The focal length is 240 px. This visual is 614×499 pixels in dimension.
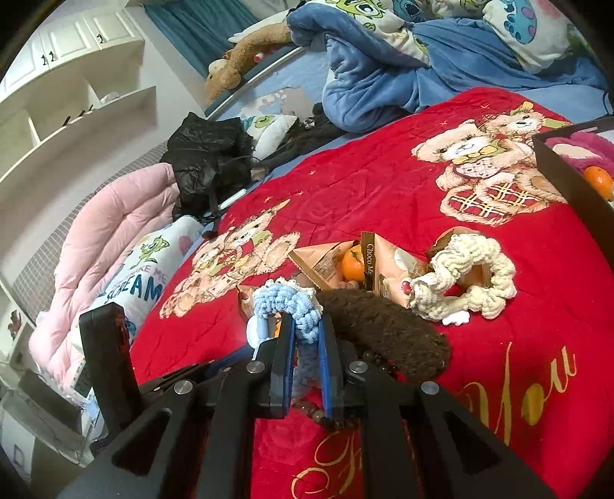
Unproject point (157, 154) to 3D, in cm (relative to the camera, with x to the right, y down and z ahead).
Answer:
(-102.2, -73.0, 127.4)

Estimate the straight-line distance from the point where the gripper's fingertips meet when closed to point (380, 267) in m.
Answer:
0.063

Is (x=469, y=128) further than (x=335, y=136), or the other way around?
(x=335, y=136)

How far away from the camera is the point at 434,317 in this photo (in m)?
0.121

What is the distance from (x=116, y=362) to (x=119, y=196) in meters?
1.097

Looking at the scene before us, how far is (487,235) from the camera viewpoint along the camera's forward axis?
15.0cm

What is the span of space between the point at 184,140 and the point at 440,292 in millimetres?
1325

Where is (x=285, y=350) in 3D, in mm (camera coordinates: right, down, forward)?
(-8, 35, 88)

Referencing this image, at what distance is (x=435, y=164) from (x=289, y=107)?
44.19 inches

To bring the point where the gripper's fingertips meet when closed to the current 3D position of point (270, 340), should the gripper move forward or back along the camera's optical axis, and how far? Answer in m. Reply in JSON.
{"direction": "back", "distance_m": 0.029}

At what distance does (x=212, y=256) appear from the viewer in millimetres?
511

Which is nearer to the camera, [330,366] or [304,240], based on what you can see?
[330,366]

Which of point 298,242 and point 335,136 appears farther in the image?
point 335,136

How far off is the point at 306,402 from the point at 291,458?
0.045 m

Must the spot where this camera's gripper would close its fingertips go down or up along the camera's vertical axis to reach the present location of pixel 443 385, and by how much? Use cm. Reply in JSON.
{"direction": "down", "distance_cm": 3.3}

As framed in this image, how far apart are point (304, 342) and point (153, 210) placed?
1.174 metres

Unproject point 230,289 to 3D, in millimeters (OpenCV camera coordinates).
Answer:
(-111, 44, 340)

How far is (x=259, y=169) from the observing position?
97.1cm

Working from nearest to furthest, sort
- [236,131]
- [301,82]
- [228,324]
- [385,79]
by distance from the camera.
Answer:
[228,324] → [385,79] → [301,82] → [236,131]

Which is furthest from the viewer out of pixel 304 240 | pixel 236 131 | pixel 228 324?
pixel 236 131

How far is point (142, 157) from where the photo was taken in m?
1.192

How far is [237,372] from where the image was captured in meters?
0.075

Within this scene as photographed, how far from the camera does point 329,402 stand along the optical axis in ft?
0.212

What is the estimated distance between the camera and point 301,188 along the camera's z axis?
1.723 ft

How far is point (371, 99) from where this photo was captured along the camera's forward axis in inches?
22.56

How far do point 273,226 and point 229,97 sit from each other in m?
1.154

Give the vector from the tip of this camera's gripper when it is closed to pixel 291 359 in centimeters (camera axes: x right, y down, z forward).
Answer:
(-0.6, 0.2, -4.3)
